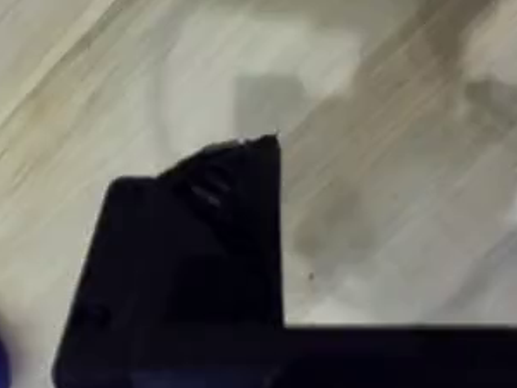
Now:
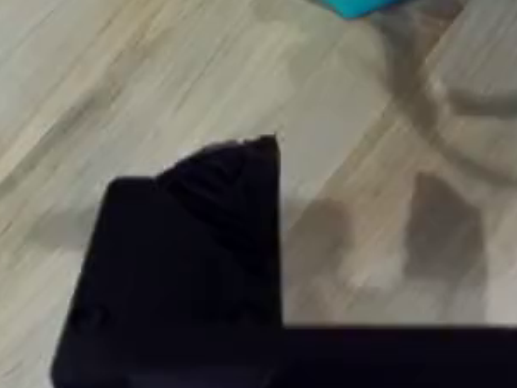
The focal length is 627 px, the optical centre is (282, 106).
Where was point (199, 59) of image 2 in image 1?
out of view
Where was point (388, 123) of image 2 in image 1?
[422, 21]
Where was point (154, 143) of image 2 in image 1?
[206, 16]
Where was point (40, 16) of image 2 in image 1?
out of view
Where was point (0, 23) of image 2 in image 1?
out of view
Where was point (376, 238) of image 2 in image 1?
[394, 124]
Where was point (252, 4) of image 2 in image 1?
out of view
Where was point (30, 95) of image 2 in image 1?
out of view
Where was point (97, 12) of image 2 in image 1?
out of view
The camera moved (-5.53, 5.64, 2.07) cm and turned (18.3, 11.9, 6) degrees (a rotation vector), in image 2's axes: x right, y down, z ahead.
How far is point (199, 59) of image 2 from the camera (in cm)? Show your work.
Match in image 1: out of view, so can't triangulate
Depth by eye ~ 35.9 cm
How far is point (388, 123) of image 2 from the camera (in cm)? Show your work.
Match in image 1: (422, 21)
Lens distortion: small
With the camera's turn undone = (422, 21) rotated by (-18.3, -11.9, -6) degrees = (290, 216)
Parallax in x = 290 - 388 = -98 px
Pixels from centre = 290 - 282 = 8 px
Depth = (focal length * move right - pixels from centre * move ahead) / parallax = (627 * (-5.53) - 8 * 2.07) / (-98) = (-3467.31 - 16.56) / (-98) = -3483.87 / (-98) = 35.5 cm
